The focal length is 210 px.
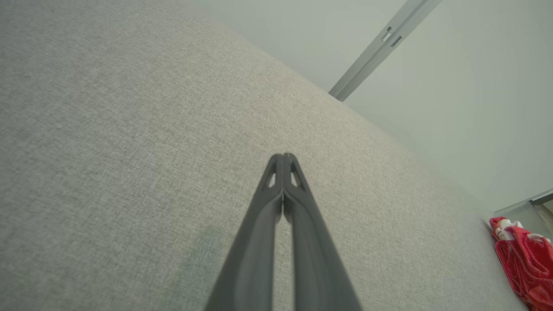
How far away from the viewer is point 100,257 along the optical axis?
0.108 meters

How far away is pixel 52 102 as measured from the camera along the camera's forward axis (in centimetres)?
13.4

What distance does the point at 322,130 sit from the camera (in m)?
0.282

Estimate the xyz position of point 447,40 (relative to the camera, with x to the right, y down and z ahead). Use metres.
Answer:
(0.460, -0.304, 0.550)

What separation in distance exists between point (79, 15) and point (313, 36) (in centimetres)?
54.9

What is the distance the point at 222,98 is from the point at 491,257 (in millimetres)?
489

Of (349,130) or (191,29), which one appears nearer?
(191,29)

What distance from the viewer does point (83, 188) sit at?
0.391 ft

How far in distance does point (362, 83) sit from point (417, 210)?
0.509 m

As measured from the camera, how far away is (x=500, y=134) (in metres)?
0.698

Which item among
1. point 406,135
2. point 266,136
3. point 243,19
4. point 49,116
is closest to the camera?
point 49,116

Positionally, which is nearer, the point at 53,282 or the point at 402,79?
the point at 53,282

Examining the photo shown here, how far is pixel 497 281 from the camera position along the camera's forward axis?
0.977 feet

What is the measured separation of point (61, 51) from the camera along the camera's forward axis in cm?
15.8

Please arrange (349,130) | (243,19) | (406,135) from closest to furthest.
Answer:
(349,130) < (243,19) < (406,135)

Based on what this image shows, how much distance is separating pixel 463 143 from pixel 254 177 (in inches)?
35.63

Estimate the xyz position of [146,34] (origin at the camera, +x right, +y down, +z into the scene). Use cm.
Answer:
(-13.8, -12.6, 21.8)

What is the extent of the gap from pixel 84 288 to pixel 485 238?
0.554 meters

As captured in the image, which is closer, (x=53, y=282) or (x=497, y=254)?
(x=53, y=282)

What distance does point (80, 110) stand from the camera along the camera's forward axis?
0.141 metres

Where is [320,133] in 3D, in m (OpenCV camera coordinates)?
(0.057, -0.024, 0.274)

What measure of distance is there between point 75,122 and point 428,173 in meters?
0.500

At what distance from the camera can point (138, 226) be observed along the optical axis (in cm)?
12.4
